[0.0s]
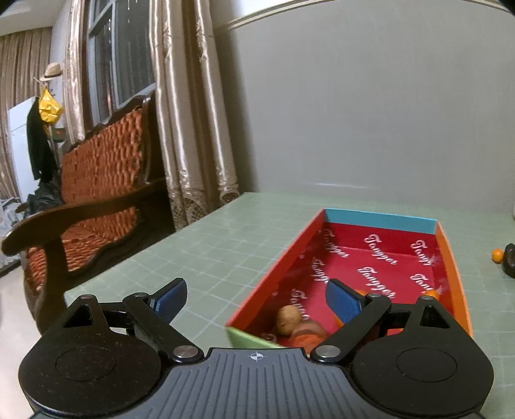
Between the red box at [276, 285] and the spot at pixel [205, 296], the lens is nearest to the red box at [276, 285].
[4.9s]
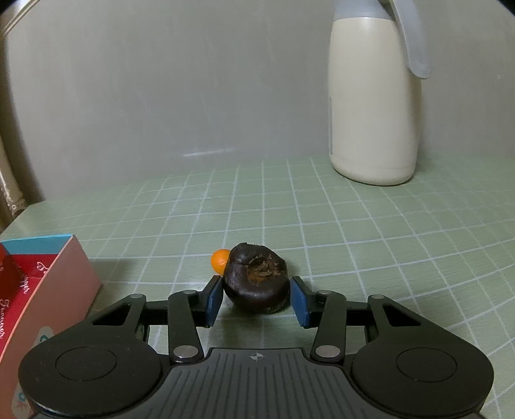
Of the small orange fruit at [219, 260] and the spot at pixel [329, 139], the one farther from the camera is the spot at pixel [329, 139].
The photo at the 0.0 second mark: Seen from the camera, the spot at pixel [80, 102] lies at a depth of 132.8 cm.
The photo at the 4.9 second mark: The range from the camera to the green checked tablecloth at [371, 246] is 19.4 cm.
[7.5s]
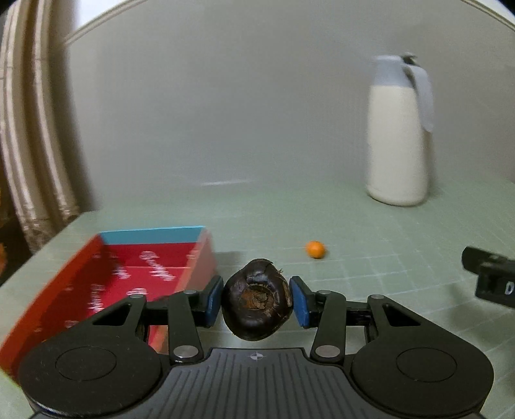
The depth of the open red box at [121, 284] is 26.5 cm.
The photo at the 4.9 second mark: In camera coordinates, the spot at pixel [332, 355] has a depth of 5.7 cm.
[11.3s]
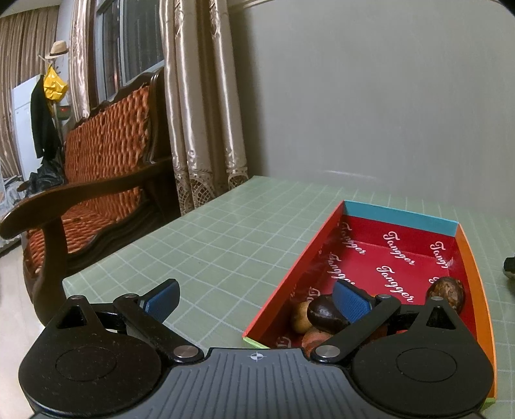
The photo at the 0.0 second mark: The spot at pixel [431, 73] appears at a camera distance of 37.2 cm.
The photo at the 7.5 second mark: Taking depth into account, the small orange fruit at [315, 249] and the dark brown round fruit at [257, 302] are 17.1 cm apart.
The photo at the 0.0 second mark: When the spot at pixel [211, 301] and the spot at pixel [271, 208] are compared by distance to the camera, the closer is the spot at pixel [211, 301].
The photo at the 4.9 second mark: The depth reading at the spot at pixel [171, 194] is 32.2 cm.
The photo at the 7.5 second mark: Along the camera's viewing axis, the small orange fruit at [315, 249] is 28.1 cm out.
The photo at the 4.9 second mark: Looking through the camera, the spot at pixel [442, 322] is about 11.7 cm away.
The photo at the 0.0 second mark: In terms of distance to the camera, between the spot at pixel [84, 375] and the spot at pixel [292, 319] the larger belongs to the spot at pixel [292, 319].
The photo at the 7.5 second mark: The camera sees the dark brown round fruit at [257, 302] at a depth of 12.5 cm.
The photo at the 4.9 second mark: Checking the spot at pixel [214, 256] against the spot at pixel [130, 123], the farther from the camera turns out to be the spot at pixel [130, 123].
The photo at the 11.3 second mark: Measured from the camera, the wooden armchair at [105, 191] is 54.5 cm away.
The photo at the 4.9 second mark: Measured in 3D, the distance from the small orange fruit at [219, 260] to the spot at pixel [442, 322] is 17.3 cm.
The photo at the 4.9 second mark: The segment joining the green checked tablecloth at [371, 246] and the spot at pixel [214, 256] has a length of 13.3 cm.
